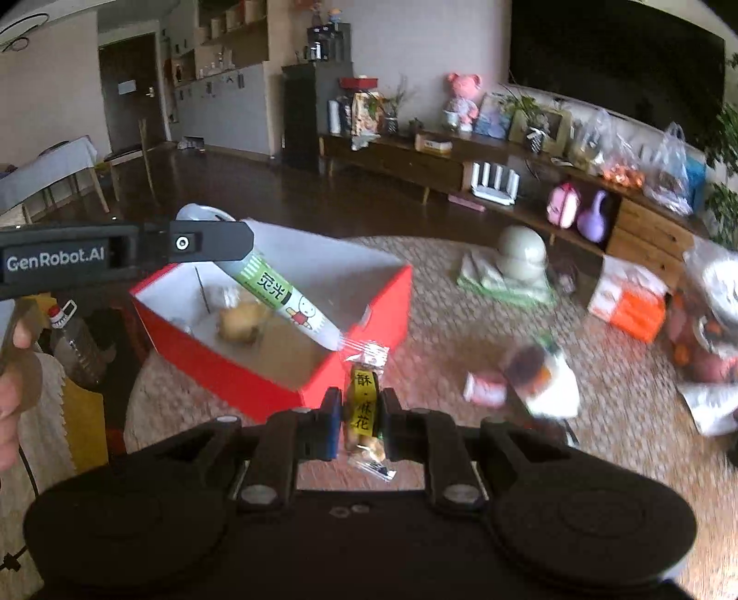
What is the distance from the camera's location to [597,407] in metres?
0.334

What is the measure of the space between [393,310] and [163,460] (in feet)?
1.034

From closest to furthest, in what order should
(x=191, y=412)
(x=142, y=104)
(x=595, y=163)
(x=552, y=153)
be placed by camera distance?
(x=191, y=412), (x=595, y=163), (x=552, y=153), (x=142, y=104)

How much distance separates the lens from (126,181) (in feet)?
9.449

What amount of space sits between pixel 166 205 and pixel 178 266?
232.4 centimetres

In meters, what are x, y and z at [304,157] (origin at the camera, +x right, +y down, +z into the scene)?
(-0.448, -1.215, 2.433)

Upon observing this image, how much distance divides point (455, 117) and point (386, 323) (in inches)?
70.23

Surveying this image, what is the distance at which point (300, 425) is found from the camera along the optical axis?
94mm

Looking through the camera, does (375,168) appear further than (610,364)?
Yes

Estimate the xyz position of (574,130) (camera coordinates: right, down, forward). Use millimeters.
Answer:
(1056, -921, 1289)

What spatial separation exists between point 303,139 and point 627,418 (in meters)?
2.599

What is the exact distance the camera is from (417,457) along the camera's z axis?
0.094m

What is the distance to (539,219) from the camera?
151.1 centimetres

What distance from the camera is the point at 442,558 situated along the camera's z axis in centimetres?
4.1

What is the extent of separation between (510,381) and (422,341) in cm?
12.5

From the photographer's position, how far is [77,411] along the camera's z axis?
0.585 m

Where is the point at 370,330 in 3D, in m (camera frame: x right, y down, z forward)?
(0.007, 0.014, 0.323)

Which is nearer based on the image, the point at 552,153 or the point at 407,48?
the point at 552,153

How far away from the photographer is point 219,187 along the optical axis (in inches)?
93.75

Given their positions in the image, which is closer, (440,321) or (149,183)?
(440,321)

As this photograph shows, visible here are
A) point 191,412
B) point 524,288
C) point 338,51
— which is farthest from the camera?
point 338,51

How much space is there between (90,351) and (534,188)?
2.098 meters

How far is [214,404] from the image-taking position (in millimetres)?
349
